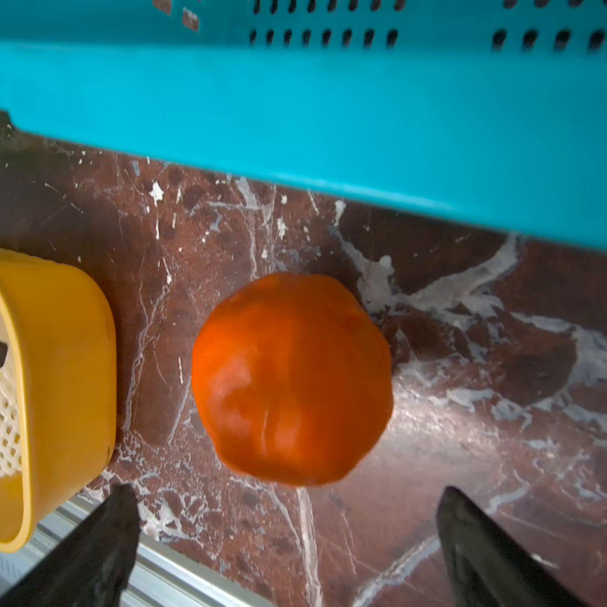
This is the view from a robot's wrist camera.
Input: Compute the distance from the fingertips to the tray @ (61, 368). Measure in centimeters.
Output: 14.9 centimetres
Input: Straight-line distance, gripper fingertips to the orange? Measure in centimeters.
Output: 3.1 centimetres
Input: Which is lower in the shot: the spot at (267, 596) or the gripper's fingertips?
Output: the spot at (267, 596)
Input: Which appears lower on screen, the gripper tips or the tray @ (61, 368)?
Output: the gripper tips
